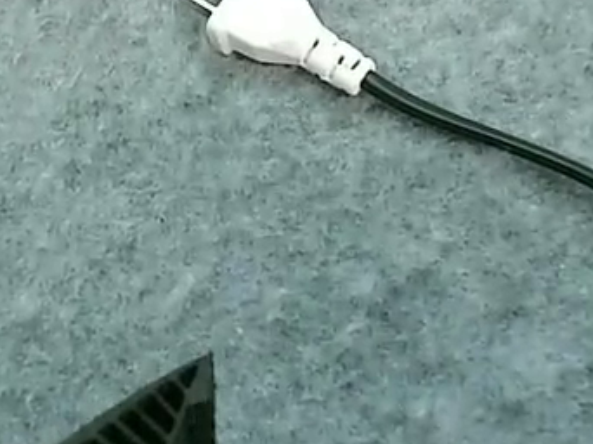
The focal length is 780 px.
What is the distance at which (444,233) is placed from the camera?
175 mm

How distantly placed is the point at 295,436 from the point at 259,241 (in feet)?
0.146

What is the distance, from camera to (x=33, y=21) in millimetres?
209

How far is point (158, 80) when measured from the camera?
0.197m

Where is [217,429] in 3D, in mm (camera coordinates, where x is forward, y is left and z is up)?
(169, 17, -45)

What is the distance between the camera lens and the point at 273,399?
0.555 feet

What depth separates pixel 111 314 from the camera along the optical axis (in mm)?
180

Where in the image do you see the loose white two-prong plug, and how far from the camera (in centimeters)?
(269, 14), 18.6 centimeters

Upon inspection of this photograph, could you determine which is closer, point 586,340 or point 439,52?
point 586,340

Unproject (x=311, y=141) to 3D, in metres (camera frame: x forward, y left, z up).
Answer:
(0.186, -0.003, 0.019)

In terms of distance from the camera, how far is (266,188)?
0.184 metres

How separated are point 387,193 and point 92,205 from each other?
0.071 m

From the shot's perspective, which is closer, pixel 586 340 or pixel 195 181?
pixel 586 340

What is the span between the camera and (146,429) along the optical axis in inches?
4.29

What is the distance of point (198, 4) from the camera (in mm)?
200

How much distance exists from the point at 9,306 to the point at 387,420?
93mm
